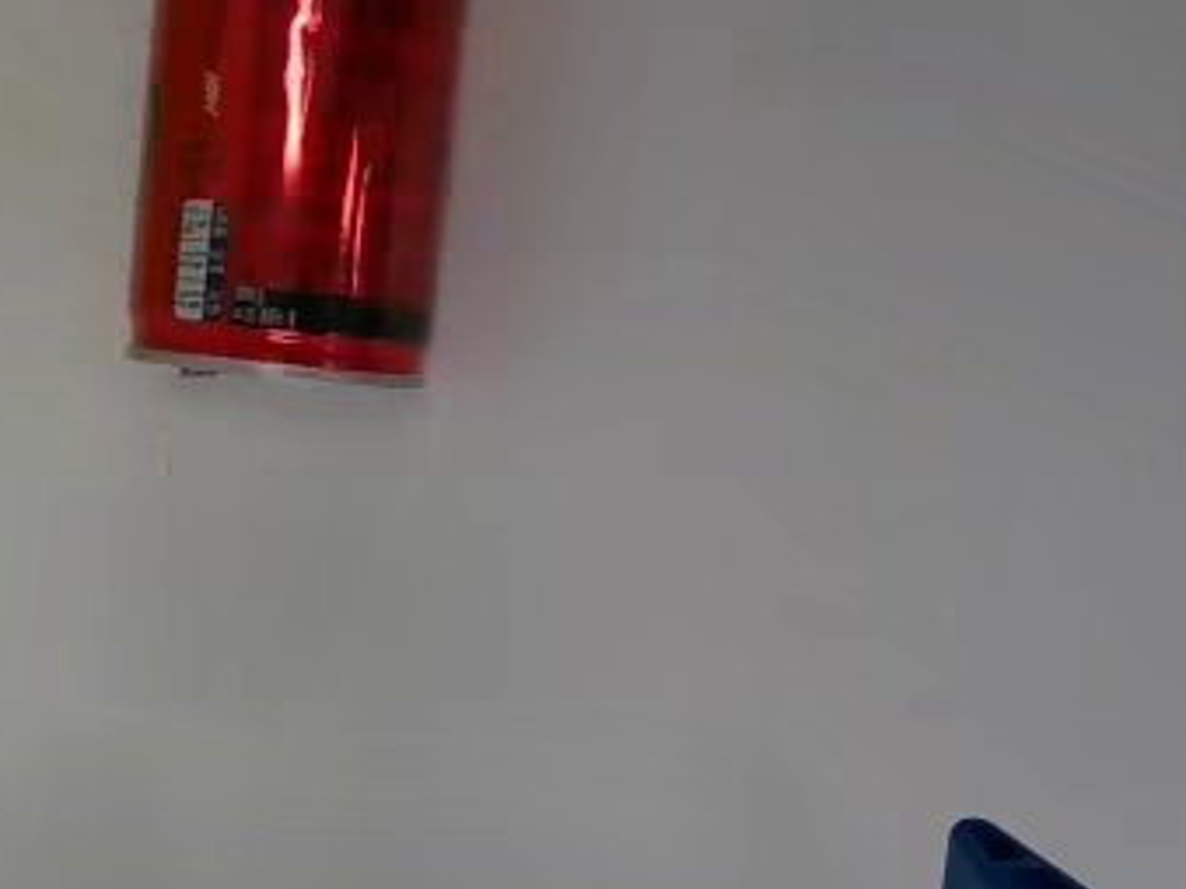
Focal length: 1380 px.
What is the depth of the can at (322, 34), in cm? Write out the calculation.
Actual size ≈ 5.0 cm
Endpoints: (156, 19), (462, 47)
Size in pixels = √((462 − 156)² + (47 − 19)²) = 307 px
Distance from the camera = focal length × actual size / size in pixels = 1380 × 5.0 / 307 = 22.5 cm
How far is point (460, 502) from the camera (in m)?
0.26
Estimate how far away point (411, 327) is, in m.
0.23
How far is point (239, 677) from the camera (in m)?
0.27
